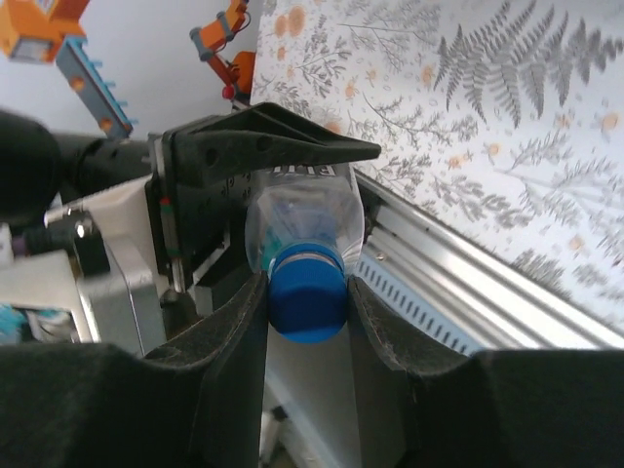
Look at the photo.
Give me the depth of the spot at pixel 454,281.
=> approximately 16.1 inches
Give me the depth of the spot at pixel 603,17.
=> approximately 10.9 inches
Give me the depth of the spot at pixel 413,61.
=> approximately 16.0 inches
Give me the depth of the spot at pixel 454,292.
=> approximately 16.2 inches
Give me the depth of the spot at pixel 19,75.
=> approximately 20.8 inches
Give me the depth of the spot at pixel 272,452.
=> approximately 31.7 inches
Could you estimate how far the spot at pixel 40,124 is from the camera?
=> approximately 7.6 inches
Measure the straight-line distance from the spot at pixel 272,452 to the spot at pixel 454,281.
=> approximately 24.5 inches
